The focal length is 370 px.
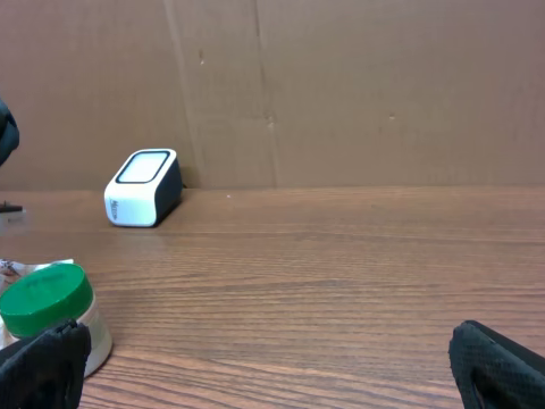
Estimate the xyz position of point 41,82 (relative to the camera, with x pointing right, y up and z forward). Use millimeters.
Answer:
(-432, 229, 688)

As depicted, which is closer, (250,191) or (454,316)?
(454,316)

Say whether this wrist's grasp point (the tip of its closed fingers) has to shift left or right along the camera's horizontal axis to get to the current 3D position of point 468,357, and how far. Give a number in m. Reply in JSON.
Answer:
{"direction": "right", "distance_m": 0.045}

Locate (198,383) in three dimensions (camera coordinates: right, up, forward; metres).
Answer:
(-0.062, -0.148, 0.306)

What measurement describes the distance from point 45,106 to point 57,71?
0.265 ft

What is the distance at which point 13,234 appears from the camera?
1.981 ft

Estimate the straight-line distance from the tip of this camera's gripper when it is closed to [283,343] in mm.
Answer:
256

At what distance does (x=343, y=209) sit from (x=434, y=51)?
25.5 centimetres

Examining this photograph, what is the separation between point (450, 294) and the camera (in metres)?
0.363

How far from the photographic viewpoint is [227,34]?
0.564 meters

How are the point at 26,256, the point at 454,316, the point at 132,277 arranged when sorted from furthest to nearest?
the point at 26,256
the point at 132,277
the point at 454,316

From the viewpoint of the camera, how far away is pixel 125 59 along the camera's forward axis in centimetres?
62.3

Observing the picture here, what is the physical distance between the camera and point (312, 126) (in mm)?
597

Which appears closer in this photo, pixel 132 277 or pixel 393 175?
pixel 132 277

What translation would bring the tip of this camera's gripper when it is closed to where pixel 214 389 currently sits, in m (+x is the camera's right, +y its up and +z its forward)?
(-0.049, -0.116, 0.205)

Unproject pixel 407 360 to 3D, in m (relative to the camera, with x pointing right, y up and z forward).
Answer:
(0.111, -0.129, 0.301)

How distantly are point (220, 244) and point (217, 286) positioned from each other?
0.091 m

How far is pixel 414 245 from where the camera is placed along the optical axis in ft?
1.468

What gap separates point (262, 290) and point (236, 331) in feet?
0.203

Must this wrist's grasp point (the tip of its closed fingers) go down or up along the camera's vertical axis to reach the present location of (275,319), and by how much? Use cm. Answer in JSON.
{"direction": "down", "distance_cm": 7.9}

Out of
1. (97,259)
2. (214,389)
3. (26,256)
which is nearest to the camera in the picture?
(214,389)

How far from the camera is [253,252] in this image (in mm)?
475

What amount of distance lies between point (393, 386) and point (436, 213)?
298 mm

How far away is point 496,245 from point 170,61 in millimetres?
546

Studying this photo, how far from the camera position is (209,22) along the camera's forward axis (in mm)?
562

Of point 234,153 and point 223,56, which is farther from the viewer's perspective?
point 234,153

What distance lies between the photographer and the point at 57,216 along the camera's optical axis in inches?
25.59
